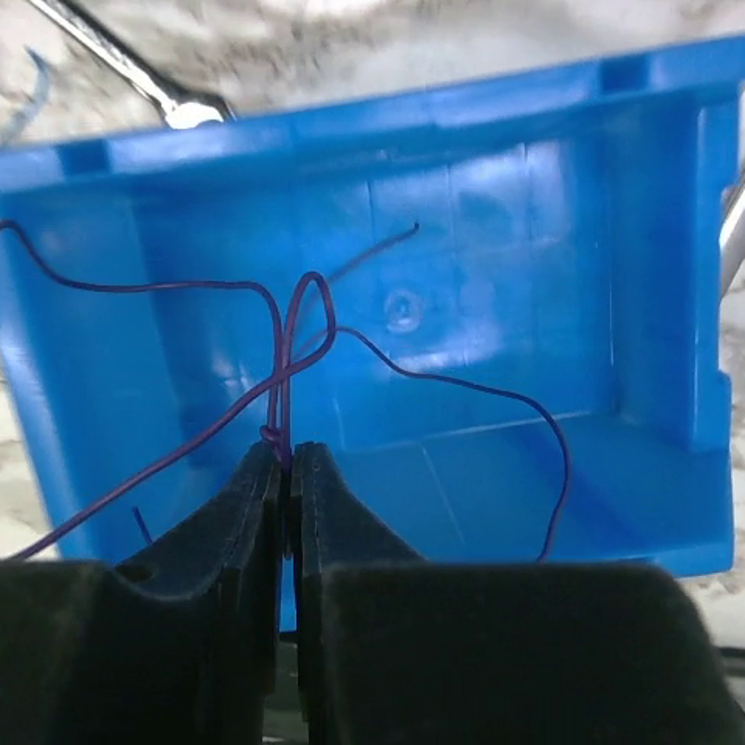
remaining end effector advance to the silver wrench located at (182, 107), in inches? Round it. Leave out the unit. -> 7
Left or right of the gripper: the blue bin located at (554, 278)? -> right
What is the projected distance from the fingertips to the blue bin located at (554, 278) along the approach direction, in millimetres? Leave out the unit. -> 126
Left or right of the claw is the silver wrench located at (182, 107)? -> left
